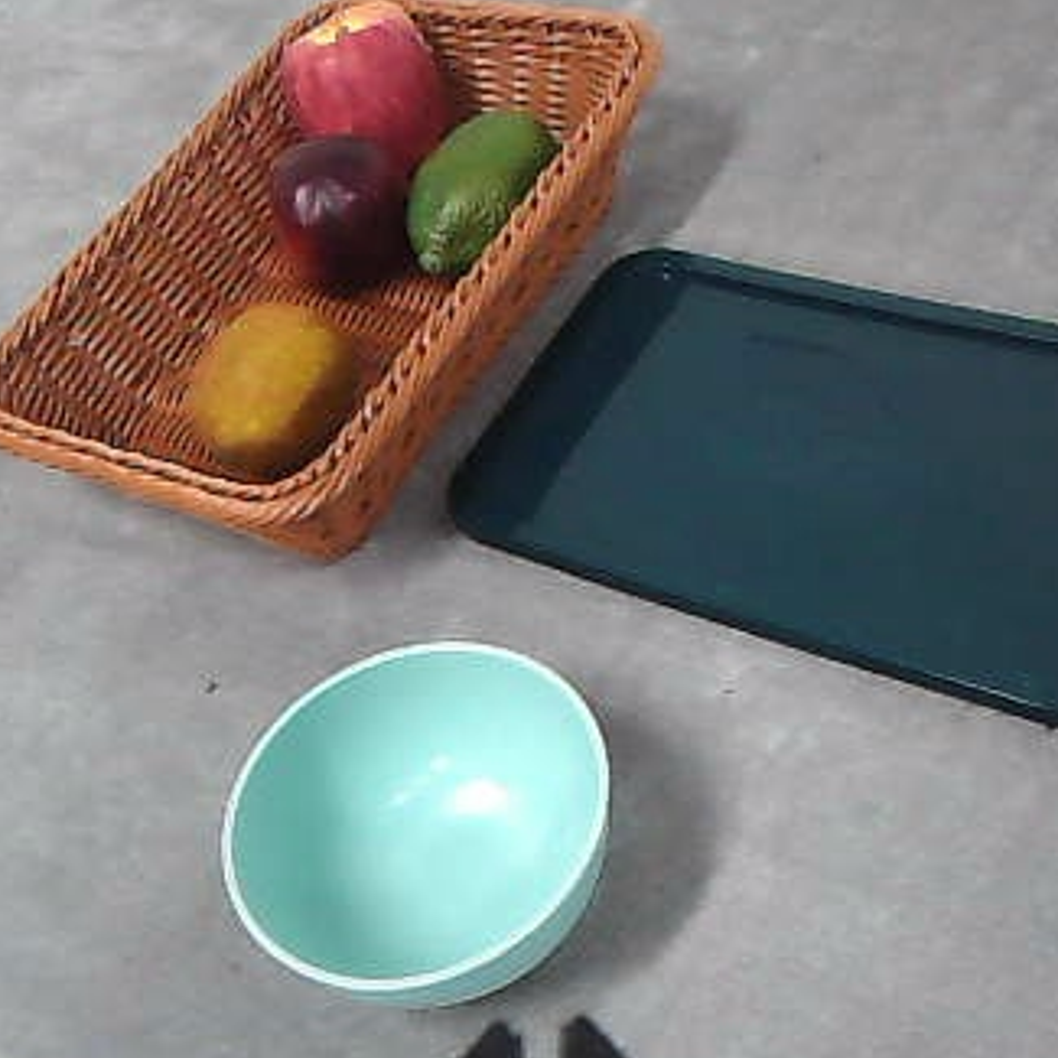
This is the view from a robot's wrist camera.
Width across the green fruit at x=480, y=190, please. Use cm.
approximately 4.3 cm
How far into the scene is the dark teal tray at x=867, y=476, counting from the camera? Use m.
approximately 0.533 m
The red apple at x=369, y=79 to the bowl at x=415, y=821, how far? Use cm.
approximately 34.1 cm
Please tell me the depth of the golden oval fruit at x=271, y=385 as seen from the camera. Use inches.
approximately 22.2 in
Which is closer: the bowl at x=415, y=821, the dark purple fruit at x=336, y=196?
the bowl
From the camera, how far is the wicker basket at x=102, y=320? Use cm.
approximately 62.6 cm
